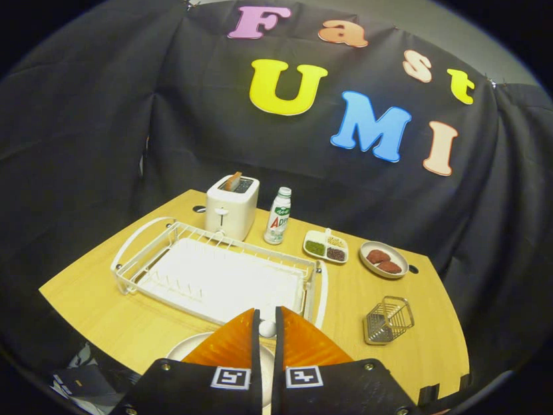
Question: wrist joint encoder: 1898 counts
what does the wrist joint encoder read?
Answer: 1898 counts

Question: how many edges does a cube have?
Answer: twelve edges

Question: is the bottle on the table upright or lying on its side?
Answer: the bottle is standing upright.

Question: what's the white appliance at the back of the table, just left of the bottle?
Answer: it's a toaster with bread sticking out of the top.

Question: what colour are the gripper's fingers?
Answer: the gripper's fingers are orange.

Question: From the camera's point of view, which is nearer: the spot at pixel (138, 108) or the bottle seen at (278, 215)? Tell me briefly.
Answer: The bottle seen at (278, 215) is the nearer one.

